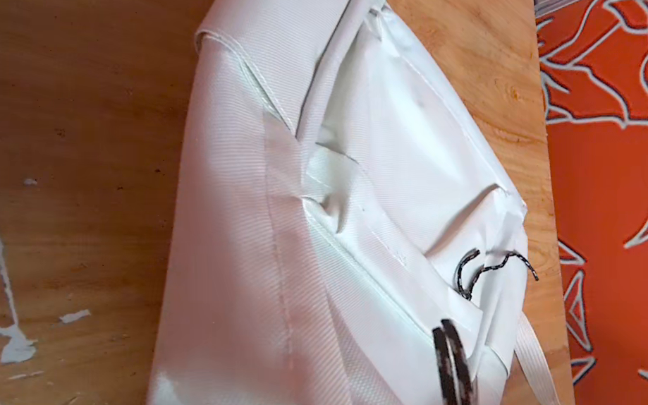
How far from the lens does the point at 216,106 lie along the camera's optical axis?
183 mm

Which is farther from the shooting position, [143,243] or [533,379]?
[533,379]

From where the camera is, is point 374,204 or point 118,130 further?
point 374,204

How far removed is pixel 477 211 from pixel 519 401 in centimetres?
22.3

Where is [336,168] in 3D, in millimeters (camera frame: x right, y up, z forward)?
(9, 16, 268)

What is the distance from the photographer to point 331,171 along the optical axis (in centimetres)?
26.7

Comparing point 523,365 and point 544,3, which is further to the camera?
point 544,3

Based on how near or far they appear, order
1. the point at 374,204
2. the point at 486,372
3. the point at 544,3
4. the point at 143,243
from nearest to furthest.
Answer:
the point at 143,243
the point at 374,204
the point at 486,372
the point at 544,3

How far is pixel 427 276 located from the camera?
1.003 ft

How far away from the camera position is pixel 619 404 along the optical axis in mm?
560

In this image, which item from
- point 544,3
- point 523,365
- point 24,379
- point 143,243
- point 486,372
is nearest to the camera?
point 24,379

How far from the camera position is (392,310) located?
0.934 feet

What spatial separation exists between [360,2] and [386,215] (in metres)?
0.11

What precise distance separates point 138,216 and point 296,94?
93 mm

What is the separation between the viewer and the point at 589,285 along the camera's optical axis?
1.986 feet

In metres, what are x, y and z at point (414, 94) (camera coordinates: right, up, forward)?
(0.061, 0.066, 0.316)

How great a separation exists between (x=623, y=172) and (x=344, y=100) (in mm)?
497

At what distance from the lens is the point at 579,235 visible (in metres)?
0.62

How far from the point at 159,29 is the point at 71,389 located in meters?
0.16

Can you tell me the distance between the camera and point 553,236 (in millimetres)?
556

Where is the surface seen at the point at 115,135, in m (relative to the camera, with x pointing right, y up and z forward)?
(-0.089, 0.026, 0.252)

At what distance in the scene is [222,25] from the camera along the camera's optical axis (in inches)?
8.05

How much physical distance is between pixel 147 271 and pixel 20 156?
6.2 cm
